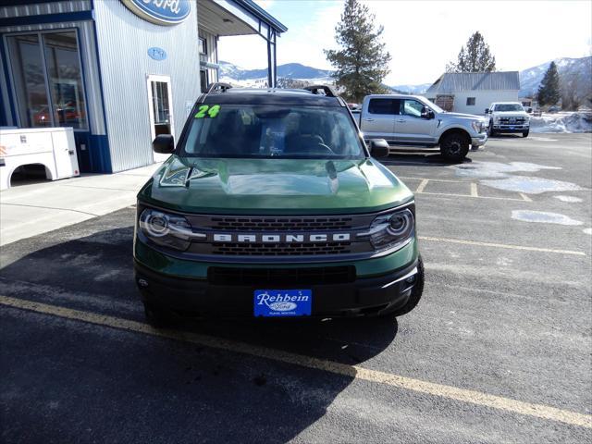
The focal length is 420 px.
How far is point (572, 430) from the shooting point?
2330 mm

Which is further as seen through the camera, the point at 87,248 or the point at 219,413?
the point at 87,248

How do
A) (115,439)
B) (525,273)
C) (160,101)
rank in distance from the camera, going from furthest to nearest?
1. (160,101)
2. (525,273)
3. (115,439)

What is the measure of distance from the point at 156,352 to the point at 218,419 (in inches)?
33.3

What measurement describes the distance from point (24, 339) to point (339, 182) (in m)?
2.58

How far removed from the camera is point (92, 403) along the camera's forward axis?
97.3 inches

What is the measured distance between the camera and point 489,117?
2742 centimetres

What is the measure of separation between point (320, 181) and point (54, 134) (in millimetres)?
8296

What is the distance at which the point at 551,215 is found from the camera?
705 centimetres

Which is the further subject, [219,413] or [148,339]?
[148,339]

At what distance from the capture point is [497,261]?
193 inches

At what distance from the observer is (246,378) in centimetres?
273

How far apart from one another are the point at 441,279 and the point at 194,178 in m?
2.78

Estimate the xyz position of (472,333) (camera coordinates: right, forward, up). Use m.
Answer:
(1.39, 3.34, -0.88)

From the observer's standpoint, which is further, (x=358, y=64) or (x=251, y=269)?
(x=358, y=64)

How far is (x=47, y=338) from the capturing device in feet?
10.3

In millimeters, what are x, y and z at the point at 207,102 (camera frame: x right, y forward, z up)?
(-890, 4254, 1206)

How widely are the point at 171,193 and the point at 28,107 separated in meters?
10.3

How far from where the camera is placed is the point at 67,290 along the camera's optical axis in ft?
12.9

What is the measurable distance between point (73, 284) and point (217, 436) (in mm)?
2571

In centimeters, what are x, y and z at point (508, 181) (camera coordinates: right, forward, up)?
(514, 1023, 97)

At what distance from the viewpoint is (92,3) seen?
9.07 meters

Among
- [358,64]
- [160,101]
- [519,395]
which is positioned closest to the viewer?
[519,395]
